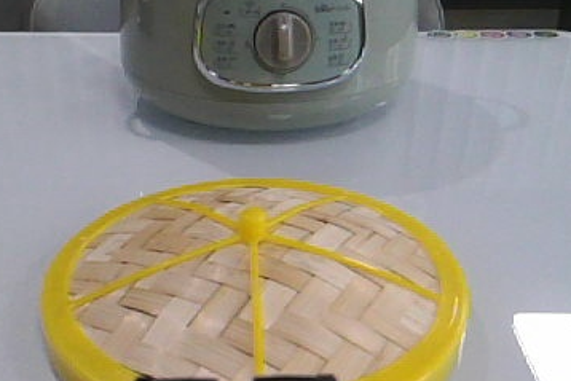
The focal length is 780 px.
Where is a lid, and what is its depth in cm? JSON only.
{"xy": [235, 281], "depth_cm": 38.1}
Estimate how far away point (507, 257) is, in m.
0.465
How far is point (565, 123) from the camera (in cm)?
63.9
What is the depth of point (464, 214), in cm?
51.1
